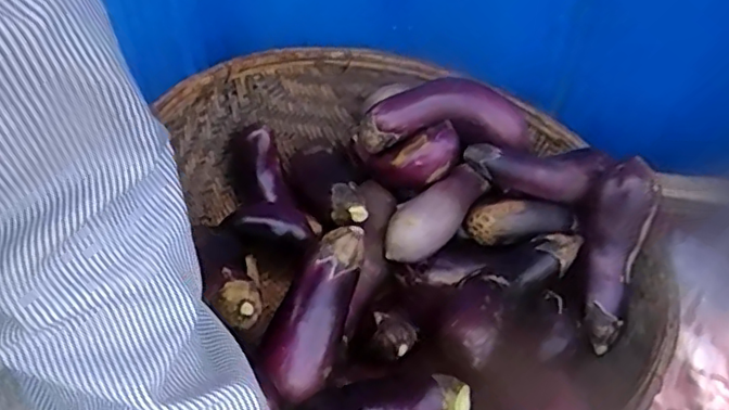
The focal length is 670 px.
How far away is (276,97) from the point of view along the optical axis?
0.772 m

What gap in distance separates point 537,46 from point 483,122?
0.327 m

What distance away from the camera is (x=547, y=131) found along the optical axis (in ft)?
2.593

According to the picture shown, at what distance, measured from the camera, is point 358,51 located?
783 mm

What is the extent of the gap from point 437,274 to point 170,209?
1.233 feet

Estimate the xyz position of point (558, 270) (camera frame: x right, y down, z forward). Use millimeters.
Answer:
(189, 65, 662)

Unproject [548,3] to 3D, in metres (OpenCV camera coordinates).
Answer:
(0.249, -0.273, 0.932)

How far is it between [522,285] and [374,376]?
0.553 feet

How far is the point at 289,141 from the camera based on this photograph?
0.797m

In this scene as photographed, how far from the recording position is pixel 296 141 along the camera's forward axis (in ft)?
2.633

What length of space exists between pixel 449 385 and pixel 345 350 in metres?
0.120

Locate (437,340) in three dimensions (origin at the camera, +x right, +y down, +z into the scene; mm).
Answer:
(62, 116, 573)

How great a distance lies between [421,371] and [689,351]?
28.5 cm

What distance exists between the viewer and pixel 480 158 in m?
0.651

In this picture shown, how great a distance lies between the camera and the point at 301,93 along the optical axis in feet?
2.573

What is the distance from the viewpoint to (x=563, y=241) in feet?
2.174

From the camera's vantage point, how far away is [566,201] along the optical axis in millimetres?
682
